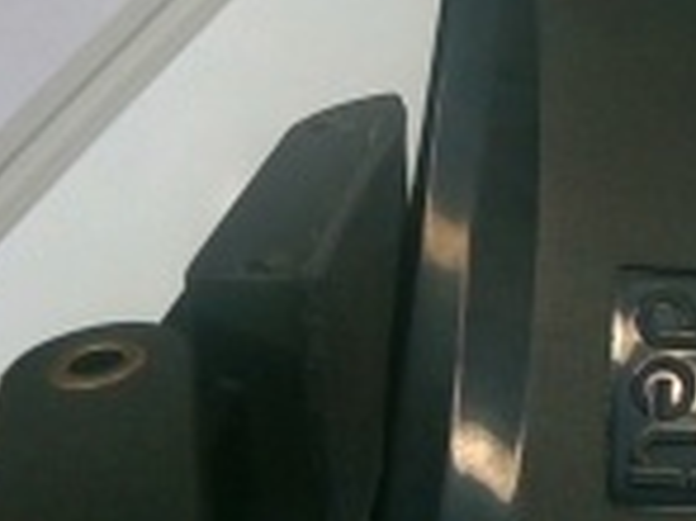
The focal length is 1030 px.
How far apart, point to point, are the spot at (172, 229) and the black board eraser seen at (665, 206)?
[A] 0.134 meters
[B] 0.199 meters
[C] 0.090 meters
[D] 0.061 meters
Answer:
A
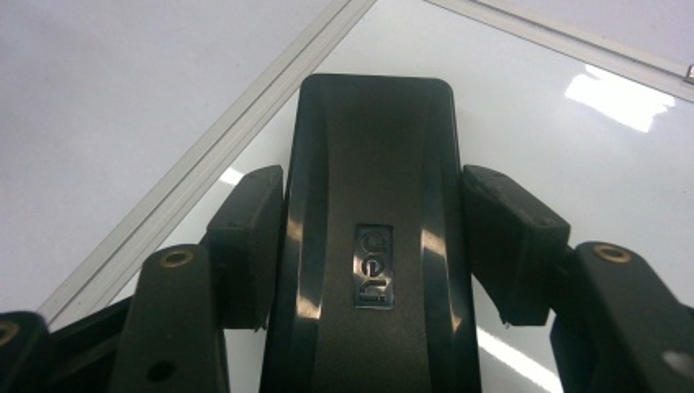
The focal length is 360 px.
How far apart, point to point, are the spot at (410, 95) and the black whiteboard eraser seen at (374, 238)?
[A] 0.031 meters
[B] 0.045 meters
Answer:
B
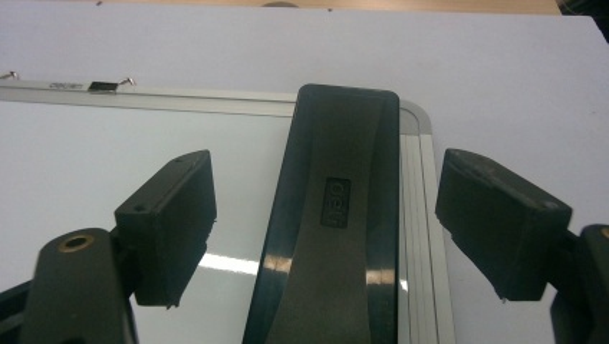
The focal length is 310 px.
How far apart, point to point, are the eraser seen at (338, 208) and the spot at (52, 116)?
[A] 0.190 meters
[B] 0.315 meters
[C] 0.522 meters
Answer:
A
